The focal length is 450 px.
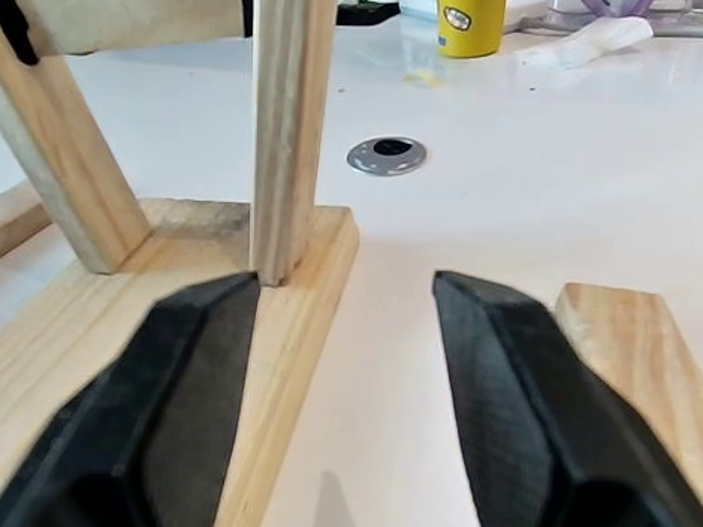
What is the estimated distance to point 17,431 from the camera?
148 millimetres

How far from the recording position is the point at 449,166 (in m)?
0.31

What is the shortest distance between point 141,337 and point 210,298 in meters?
0.01

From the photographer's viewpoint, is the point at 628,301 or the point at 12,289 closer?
the point at 628,301

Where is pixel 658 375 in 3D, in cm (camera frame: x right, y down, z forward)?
(10.2, 3.7, 15.5)

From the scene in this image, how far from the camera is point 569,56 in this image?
18.04 inches

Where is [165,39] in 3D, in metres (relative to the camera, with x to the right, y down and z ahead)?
(-0.068, -0.081, 0.163)

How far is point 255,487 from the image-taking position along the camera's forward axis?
0.14 meters

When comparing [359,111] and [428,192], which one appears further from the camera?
[359,111]

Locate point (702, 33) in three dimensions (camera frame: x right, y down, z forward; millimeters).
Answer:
(357, -234, 479)

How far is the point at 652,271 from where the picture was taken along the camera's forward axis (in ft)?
0.72

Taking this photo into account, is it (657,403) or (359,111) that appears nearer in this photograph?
(657,403)

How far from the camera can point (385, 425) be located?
167 millimetres

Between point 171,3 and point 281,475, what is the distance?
0.549 feet

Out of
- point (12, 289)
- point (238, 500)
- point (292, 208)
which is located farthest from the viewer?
point (12, 289)

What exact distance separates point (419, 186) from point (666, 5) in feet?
1.48

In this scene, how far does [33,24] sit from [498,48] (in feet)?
1.54

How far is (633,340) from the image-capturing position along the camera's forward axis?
16.6cm

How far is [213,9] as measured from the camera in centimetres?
15.5

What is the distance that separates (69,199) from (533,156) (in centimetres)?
27.7

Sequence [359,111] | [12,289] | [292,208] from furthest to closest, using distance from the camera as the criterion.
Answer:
1. [359,111]
2. [12,289]
3. [292,208]

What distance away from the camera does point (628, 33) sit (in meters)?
0.46

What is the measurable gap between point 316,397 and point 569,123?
291mm
